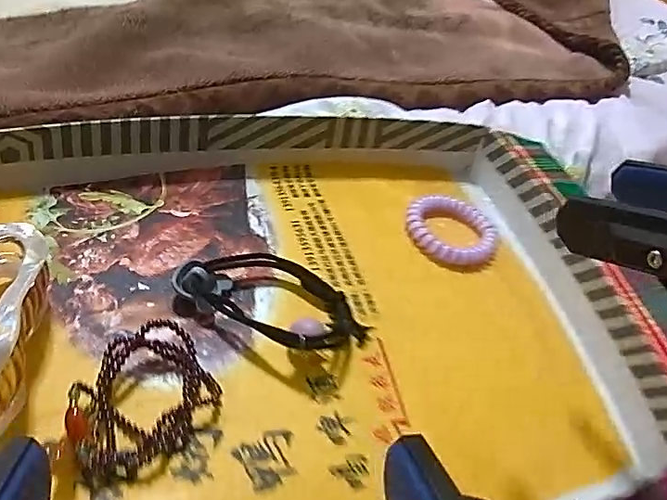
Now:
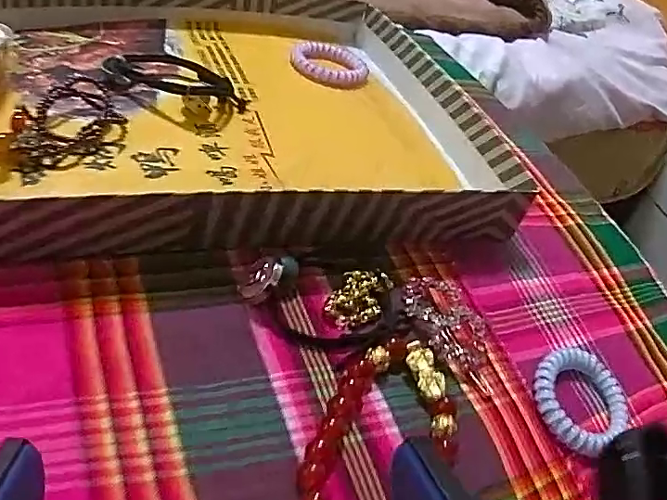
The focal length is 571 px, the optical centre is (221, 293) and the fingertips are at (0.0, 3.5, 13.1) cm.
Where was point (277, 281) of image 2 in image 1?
out of view
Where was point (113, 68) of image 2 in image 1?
[191, 288]
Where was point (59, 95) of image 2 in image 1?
[125, 349]
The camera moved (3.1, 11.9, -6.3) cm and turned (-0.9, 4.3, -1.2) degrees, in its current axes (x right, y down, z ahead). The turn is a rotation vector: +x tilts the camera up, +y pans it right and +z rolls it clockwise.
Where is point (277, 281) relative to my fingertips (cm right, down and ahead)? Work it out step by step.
Match in image 1: out of view, so can't triangulate
Depth by eye ≈ 21.9 cm
Right of the camera = (x - centre x) · depth / focal length = (277 - 221) · 21.9 / 571 = 2.1 cm
Down from the camera = (y - centre y) · depth / focal length = (281 - 293) · 21.9 / 571 = -0.5 cm
Offset = (right, down, depth) - fingertips = (2.1, -0.5, 21.9) - (0.0, 3.5, 13.1) = (2.1, -4.0, 8.8) cm
Is that point where the fingertips would close? no
